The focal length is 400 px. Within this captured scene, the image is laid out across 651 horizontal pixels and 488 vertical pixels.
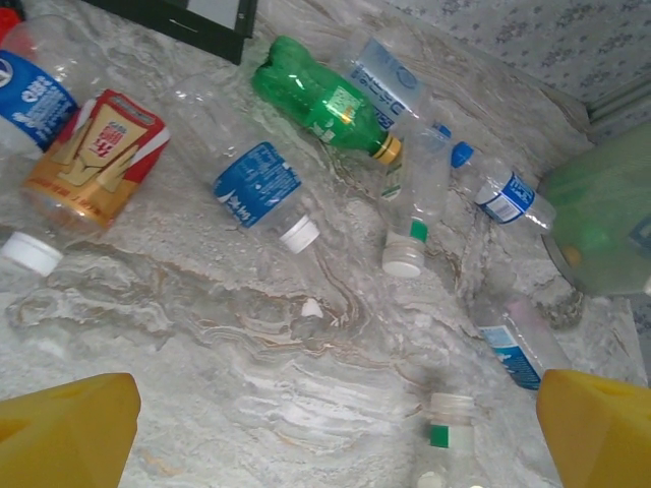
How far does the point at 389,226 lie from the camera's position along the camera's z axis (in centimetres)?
41.5

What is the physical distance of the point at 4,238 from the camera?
0.895ft

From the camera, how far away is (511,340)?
427 millimetres

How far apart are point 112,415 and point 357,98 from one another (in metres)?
0.357

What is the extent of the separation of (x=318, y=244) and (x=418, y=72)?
304 mm

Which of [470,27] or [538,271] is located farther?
[470,27]

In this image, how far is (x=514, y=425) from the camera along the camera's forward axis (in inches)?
17.93

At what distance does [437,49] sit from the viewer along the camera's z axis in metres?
0.574

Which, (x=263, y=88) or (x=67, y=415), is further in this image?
(x=263, y=88)

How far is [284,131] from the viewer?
408 mm

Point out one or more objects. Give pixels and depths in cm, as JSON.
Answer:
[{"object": "red-and-gold labelled bottle", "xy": [95, 155], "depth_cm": 25.8}, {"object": "green bottle", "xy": [323, 100], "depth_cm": 37.4}, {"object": "blue-labelled bottle", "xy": [256, 183], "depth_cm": 31.2}]

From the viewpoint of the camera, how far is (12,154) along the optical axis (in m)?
0.285

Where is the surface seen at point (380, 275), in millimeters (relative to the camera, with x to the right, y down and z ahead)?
(53, 32, 420)

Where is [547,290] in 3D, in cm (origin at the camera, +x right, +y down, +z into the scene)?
(30.2, 6.4, 55.1)

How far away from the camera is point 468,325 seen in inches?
18.15

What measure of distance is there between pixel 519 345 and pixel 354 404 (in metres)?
0.194

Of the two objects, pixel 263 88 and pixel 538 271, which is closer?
pixel 263 88

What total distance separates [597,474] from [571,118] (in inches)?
31.44
